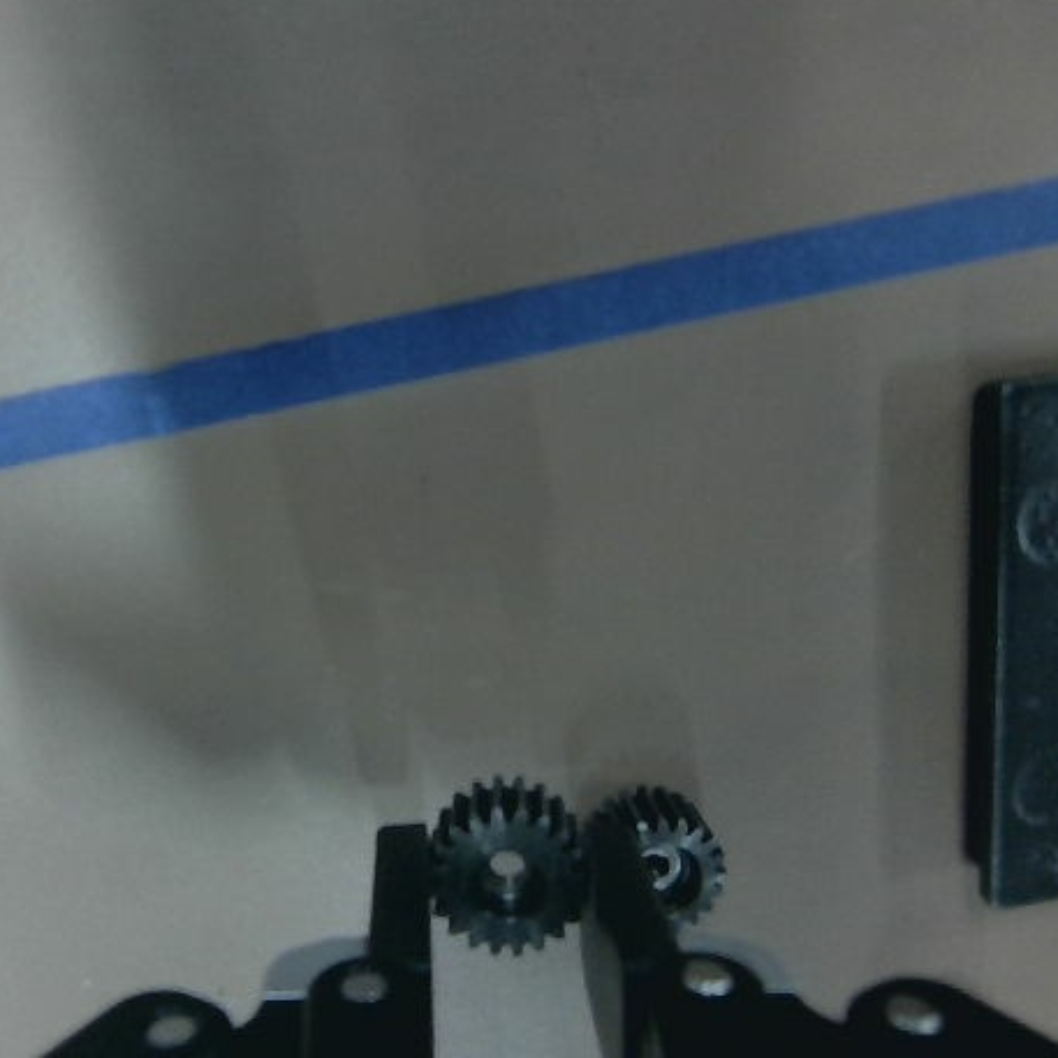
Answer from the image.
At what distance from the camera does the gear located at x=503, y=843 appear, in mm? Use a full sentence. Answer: The distance from the camera to the gear located at x=503, y=843 is 144 mm.
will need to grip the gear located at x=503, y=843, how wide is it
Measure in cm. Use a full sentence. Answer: Edge to edge, the gear located at x=503, y=843 spans 2.0 cm.
